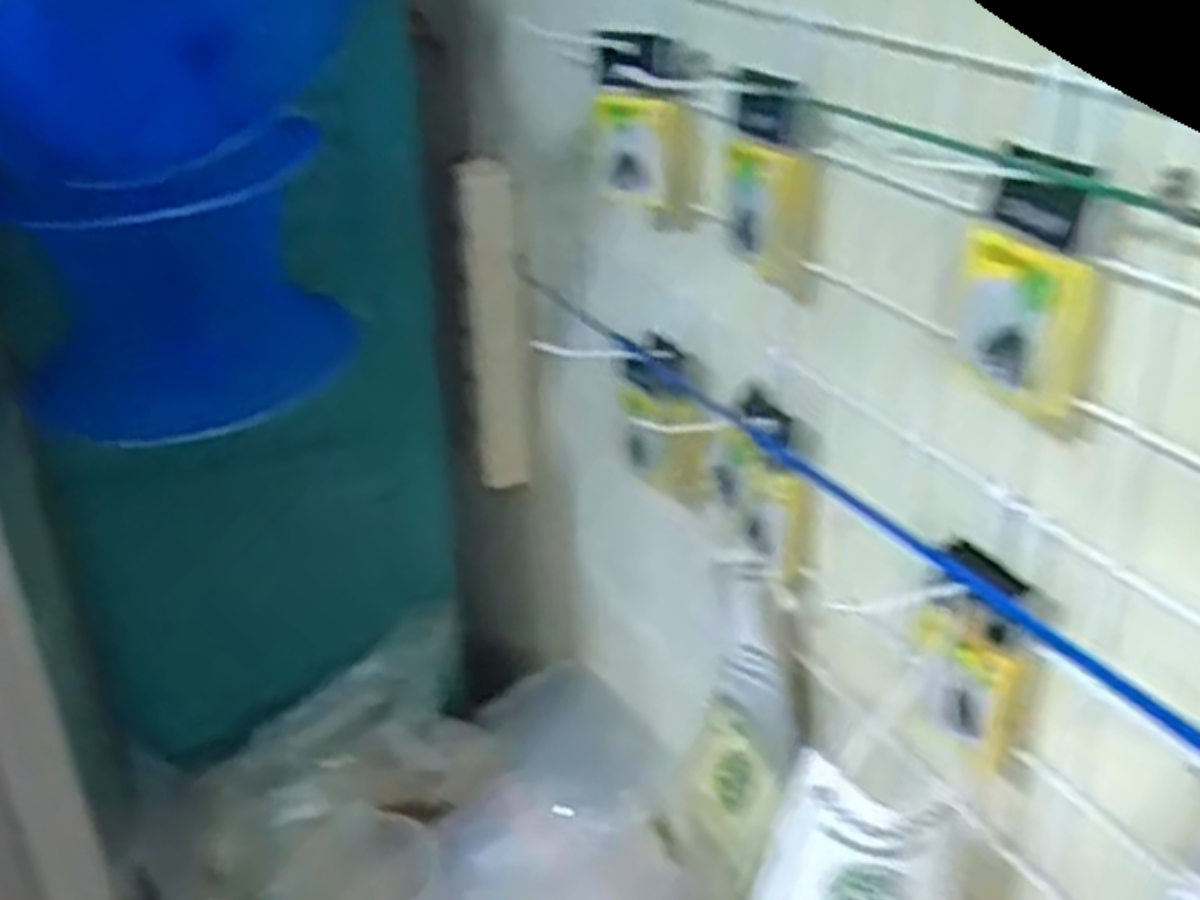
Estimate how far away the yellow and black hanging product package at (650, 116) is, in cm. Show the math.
Edges: (656, 32), (655, 217)
Actual size ≈ 10.3 cm
Size in pixels = √((656 − 655)² + (217 − 32)²) = 185 px
Focal length ≈ 1280 px
Depth = focal length × actual size / size in pixels = 1280 × 10.3 / 185 = 71.3 cm
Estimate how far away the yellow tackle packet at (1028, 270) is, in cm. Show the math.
Edges: (1047, 153), (1019, 412)
Actual size ≈ 10.0 cm
Size in pixels = √((1047 − 1019)² + (412 − 153)²) = 261 px
Depth = focal length × actual size / size in pixels = 1280 × 10.0 / 261 = 49.0 cm
